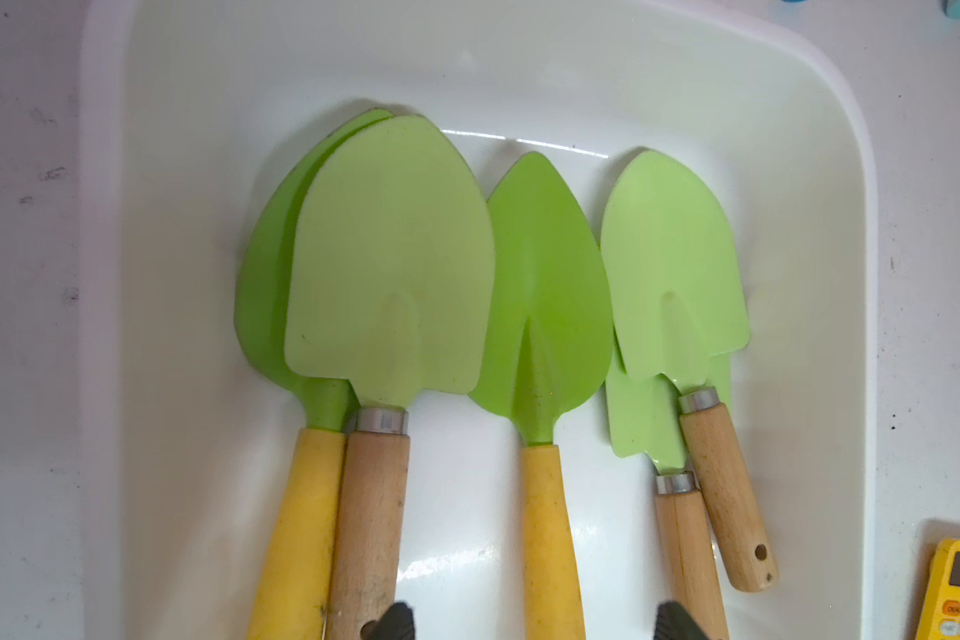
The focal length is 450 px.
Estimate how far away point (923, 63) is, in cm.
28.0
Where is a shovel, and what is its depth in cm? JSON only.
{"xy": [551, 307], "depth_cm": 19.4}
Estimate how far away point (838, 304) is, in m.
0.184
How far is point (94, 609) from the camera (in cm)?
9.9
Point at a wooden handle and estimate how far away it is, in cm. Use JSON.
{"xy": [285, 628], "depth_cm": 14.3}
